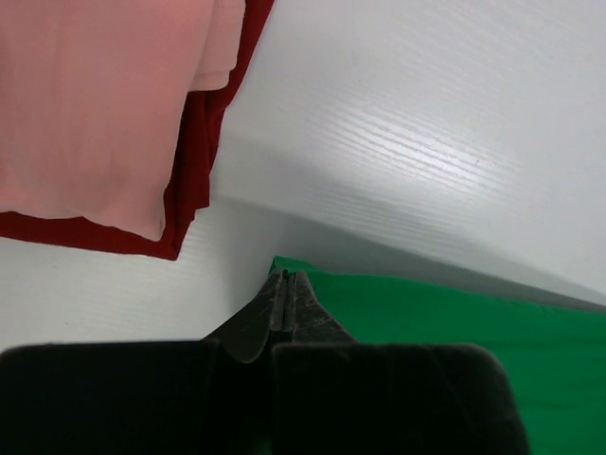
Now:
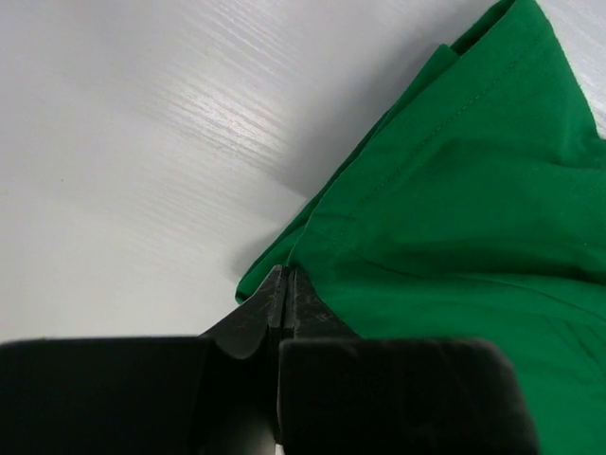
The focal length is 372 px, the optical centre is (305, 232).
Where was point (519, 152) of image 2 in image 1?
hidden
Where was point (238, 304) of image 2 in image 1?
on the gripper
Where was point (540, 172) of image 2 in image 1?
hidden
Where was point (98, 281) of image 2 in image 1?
out of view
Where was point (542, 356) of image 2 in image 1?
on the gripper
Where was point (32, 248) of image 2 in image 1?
out of view
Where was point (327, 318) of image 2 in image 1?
on the gripper
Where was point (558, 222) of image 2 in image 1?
hidden
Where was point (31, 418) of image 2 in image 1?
on the gripper
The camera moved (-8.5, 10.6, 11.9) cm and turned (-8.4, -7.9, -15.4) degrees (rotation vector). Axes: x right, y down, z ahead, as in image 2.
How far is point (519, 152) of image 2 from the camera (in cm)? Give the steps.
Same point in image 1: hidden, so can't triangulate
Depth ~ 15.9 cm
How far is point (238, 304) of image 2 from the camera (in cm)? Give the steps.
Same point in image 1: it moves with the camera, so can't triangulate
Depth ~ 10.2 cm
